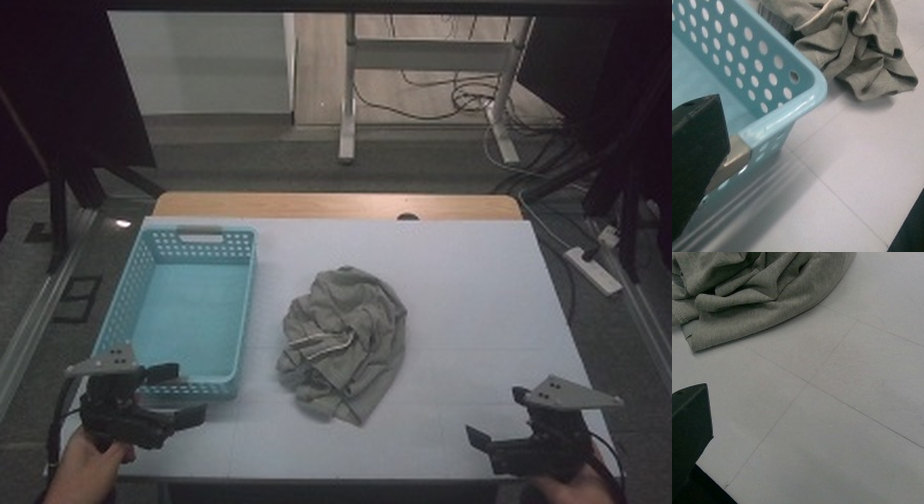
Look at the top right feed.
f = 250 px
Out of the basket located at (781, 86) and the surface at (786, 23), closest to the camera is the basket located at (781, 86).
From where the picture was taken, the surface at (672, 230) is about 6.7 cm away.
The front-to-back separation from the surface at (748, 237) back to the surface at (823, 182) is 3.4 cm.
Between the basket located at (781, 86) and the surface at (735, 119), the distance is 5.9 cm.
